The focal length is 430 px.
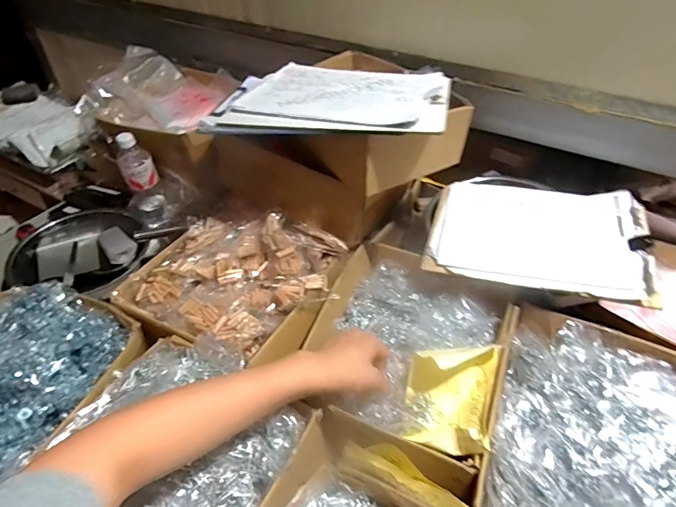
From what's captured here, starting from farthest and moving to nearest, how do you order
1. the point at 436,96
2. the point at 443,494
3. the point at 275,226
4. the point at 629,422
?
the point at 275,226 → the point at 436,96 → the point at 629,422 → the point at 443,494

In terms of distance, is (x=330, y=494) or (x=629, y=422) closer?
(x=330, y=494)

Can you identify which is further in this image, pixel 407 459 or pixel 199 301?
pixel 199 301

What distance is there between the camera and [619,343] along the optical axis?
1.994 ft

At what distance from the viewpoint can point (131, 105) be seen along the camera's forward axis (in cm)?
98.4

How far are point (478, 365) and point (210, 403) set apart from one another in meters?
0.36

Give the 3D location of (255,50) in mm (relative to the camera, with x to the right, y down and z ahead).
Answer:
(-181, -446, 955)

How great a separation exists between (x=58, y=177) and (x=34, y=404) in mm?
781

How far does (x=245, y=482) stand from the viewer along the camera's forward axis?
48.7 centimetres

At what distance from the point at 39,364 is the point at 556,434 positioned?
0.67m

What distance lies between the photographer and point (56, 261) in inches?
30.55

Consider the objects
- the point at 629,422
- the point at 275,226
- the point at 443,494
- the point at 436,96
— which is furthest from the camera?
the point at 275,226

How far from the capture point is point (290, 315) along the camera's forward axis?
2.121 feet

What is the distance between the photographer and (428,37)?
72.5 cm

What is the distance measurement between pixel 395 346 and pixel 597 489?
0.29m

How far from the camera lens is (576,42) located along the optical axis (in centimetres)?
64.6

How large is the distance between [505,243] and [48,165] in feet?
3.64

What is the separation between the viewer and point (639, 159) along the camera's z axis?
741 mm

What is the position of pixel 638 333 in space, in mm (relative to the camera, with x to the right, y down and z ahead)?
(429, 114, 619)

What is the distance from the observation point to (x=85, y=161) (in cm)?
114.2

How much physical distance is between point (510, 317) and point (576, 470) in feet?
0.68

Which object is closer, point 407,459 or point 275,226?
point 407,459

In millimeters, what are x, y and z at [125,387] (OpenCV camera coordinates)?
(-255, 161, 520)
